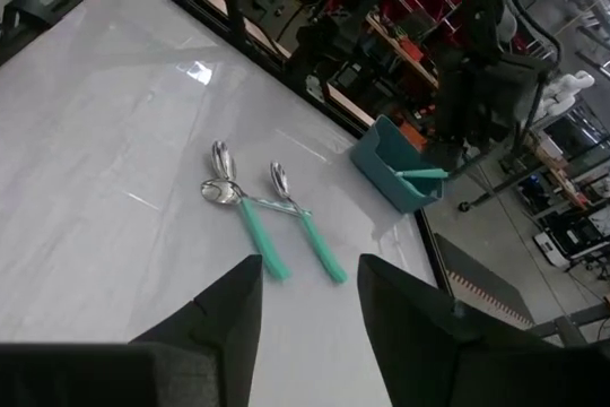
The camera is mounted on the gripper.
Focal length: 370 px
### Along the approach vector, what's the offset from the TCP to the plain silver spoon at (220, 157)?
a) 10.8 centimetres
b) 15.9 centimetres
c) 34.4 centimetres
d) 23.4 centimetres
c

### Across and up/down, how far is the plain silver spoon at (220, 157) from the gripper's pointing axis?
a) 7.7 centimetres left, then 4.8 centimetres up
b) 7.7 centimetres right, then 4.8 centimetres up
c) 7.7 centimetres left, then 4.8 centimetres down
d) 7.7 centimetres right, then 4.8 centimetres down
c

